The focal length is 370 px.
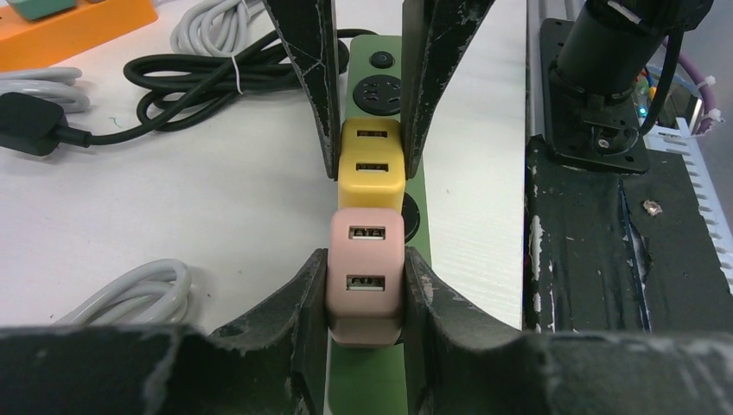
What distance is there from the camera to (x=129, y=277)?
0.181 m

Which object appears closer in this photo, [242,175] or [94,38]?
[242,175]

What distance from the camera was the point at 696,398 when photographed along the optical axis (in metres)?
0.031

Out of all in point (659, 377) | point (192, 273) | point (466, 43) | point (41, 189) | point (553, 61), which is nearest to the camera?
point (659, 377)

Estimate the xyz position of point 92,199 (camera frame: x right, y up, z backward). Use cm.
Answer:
(-18.2, 0.6, -24.2)

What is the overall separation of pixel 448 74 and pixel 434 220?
5.29 inches

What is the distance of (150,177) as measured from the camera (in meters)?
0.253

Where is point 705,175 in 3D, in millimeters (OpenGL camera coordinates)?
(245, 24, -272)

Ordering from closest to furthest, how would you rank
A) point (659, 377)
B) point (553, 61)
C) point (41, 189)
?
point (659, 377) → point (41, 189) → point (553, 61)

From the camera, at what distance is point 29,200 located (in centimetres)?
23.9

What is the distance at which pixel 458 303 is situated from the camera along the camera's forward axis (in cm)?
9.0

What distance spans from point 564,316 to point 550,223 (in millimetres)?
63

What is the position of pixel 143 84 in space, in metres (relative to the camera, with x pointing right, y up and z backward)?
(-0.162, 0.088, -0.263)

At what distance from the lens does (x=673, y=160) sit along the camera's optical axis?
10.94 inches

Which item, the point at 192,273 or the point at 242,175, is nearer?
the point at 192,273

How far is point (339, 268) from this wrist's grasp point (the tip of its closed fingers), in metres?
0.030

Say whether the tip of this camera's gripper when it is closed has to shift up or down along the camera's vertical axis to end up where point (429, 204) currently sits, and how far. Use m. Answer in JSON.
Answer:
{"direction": "up", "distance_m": 0.021}

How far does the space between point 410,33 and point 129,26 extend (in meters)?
0.345

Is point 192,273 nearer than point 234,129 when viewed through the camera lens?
Yes

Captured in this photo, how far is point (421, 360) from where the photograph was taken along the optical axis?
7.7 cm

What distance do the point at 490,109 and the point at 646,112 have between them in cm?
13.3

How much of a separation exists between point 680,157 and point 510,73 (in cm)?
14.9

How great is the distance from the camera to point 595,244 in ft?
0.774

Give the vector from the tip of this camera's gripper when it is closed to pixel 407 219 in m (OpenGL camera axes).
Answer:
(0.019, 0.013, -0.033)

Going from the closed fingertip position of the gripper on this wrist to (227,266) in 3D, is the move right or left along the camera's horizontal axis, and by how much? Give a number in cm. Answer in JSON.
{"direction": "left", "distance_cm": 8.3}

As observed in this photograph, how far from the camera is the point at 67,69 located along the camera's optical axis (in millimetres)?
275
